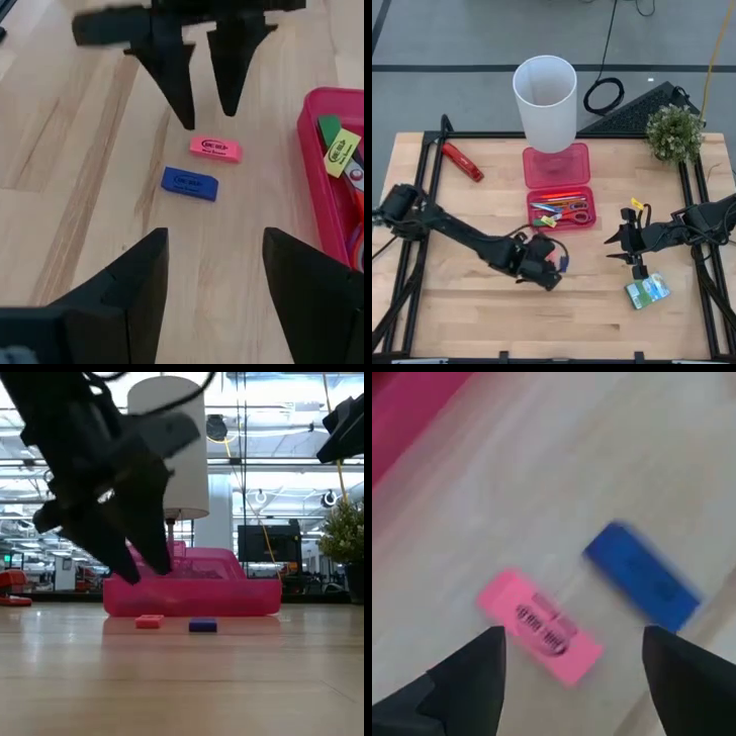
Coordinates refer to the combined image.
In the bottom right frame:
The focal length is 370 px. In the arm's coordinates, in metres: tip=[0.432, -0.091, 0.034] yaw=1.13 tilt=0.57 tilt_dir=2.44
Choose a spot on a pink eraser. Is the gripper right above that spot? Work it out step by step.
Pink eraser: pixel (539, 627)
Spot straight below the gripper: (556, 646)
Offset right in the image ≈ -0.007 m
Offset up in the image ≈ 0.007 m
Image right, in the arm's axes = (cos(yaw), sin(yaw)) = (cos(1.13), sin(1.13)) = (0.427, 0.904)
Image up, in the arm's axes = (-sin(yaw), cos(yaw)) = (-0.904, 0.427)
Move = offset right × image right + offset up × image up = -0.007 × (0.427, 0.904) + 0.007 × (-0.904, 0.427) = (-0.009, -0.003) m
Goal = tip + move = (0.432, -0.091) + (-0.009, -0.003) = (0.423, -0.094) m
Length of the move = √((-0.009)² + (-0.003)²) = 0.009 m
Lined up (within 0.02 m)? 0.009 < 0.02, so yes
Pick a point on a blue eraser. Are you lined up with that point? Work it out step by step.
Blue eraser: pixel (642, 577)
Spot straight below the gripper: (556, 646)
Offset right in the image ≈ 0.035 m
Offset up in the image ≈ 0.027 m
Image right, in the arm's axes = (cos(yaw), sin(yaw)) = (cos(1.13), sin(1.13)) = (0.427, 0.904)
Image up, in the arm's axes = (-sin(yaw), cos(yaw)) = (-0.904, 0.427)
Move = offset right × image right + offset up × image up = 0.035 × (0.427, 0.904) + 0.027 × (-0.904, 0.427) = (-0.009, 0.043) m
Goal = tip + move = (0.432, -0.091) + (-0.009, 0.043) = (0.423, -0.048) m
Length of the move = √((-0.009)² + 0.043²) = 0.044 m
Lined up (within 0.02 m)? 0.044 ≥ 0.02, so no
